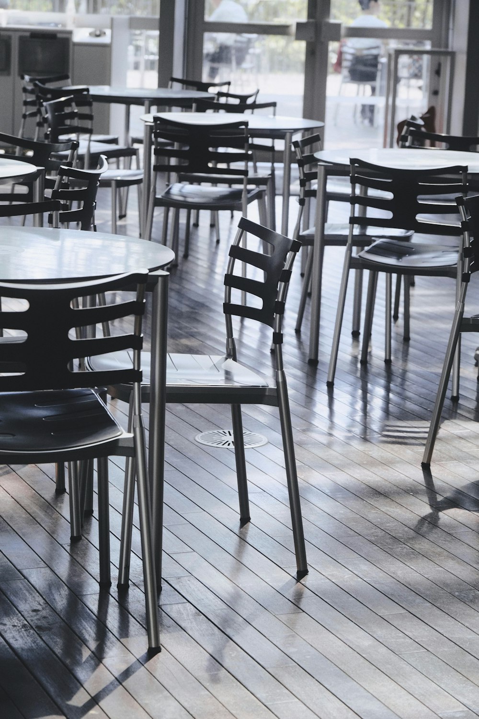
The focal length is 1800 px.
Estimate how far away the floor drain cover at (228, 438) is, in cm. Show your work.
Endpoints: (194, 438), (267, 440)
True size ≈ 25.4 cm
Size in the image = √((267 − 194)² + (440 − 438)²) = 73 px
Depth = focal length × true size ÷ size in the image = 1800 × 25.4 ÷ 73 = 626.3 cm
